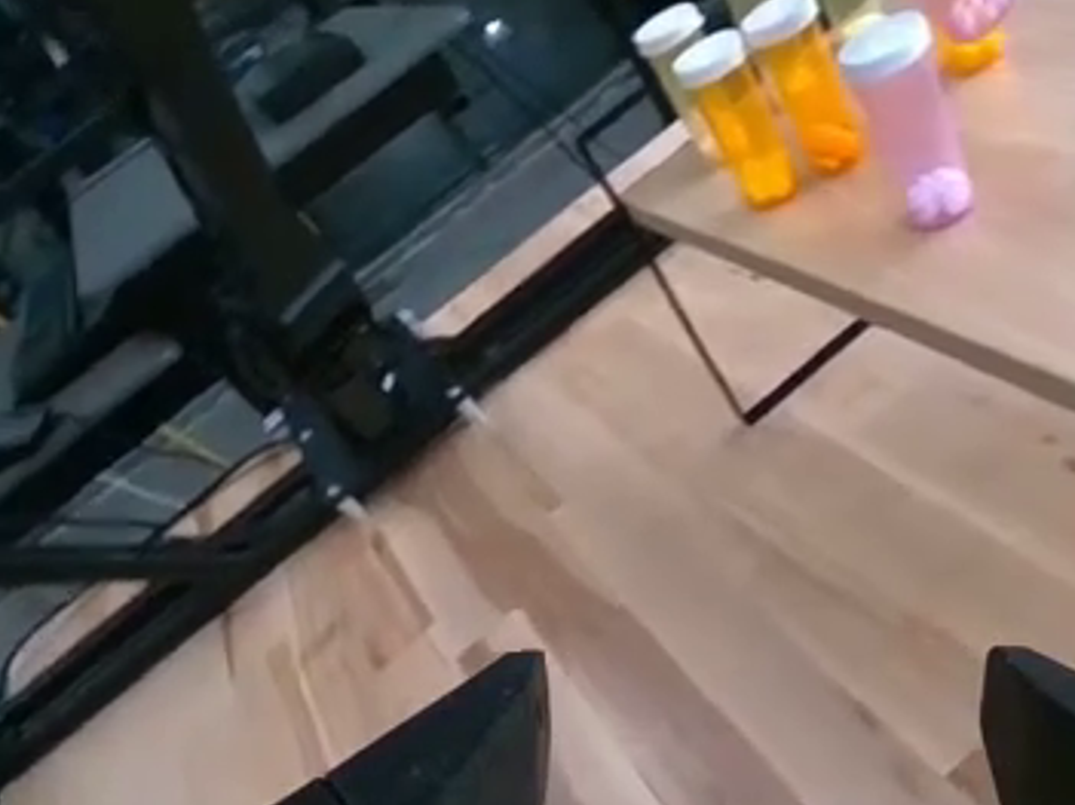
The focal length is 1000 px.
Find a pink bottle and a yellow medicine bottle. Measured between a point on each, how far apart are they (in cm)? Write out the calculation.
Pink bottle: pixel (889, 68), depth ≈ 28.7 cm
Yellow medicine bottle: pixel (712, 68), depth ≈ 34.6 cm
Difference across the image ≈ 5.7 cm
Depth difference = 34.6 − 28.7 = 5.9 cm
Straight-line distance = √(difference across the image² + depth difference²) = √(5.7² + 5.9²) = 8.2 cm
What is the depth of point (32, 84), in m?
2.926
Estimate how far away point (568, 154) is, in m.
3.398
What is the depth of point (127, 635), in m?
0.699
